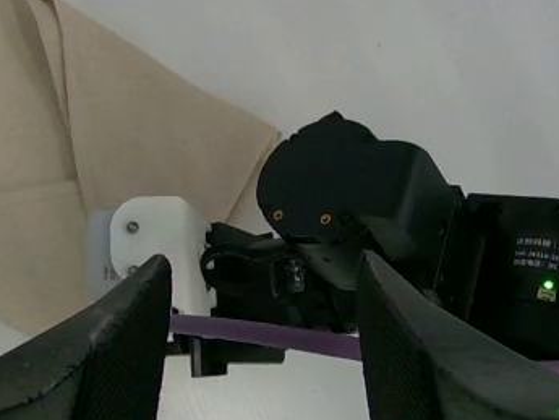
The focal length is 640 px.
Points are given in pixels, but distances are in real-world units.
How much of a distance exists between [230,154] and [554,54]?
0.416 m

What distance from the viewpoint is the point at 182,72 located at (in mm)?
524

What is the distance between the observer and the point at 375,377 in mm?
122

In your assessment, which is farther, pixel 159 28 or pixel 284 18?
pixel 284 18

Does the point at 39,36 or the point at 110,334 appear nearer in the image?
the point at 110,334

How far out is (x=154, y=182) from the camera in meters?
0.494

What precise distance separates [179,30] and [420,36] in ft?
0.825

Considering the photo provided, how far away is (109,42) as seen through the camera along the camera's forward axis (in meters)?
0.503

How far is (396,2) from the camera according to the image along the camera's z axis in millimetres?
634

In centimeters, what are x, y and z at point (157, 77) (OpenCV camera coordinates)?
(-10.0, -10.9, 51.3)

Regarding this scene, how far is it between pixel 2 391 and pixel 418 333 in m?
0.058

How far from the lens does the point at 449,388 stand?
0.076 metres

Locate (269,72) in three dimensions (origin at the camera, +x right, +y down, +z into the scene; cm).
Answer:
(-0.9, -12.2, 55.7)

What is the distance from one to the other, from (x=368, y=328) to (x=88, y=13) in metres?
0.451

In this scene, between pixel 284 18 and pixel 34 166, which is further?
pixel 284 18

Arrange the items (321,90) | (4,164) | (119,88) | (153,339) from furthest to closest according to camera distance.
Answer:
1. (321,90)
2. (119,88)
3. (4,164)
4. (153,339)

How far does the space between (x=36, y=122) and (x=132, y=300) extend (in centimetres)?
39.8

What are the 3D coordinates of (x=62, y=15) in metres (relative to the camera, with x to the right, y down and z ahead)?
(-0.172, -0.154, 0.491)

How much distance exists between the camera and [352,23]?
23.85 inches

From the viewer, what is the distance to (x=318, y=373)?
0.515 metres

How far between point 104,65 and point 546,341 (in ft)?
1.258

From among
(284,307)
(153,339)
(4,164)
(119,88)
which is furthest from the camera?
(119,88)

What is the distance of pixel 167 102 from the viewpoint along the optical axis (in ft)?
1.679
